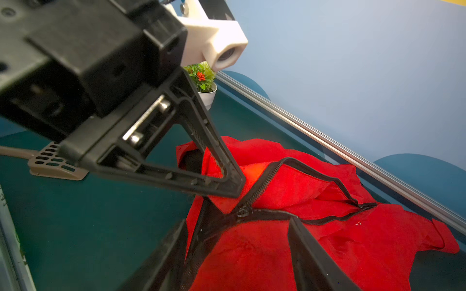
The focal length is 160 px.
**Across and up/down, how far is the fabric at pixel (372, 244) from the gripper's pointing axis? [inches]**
Aligning the claw with the fabric at pixel (372, 244) in the gripper's frame takes 11.5 in right and 10.3 in down.

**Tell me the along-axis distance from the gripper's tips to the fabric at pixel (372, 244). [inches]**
5.6 in forward.

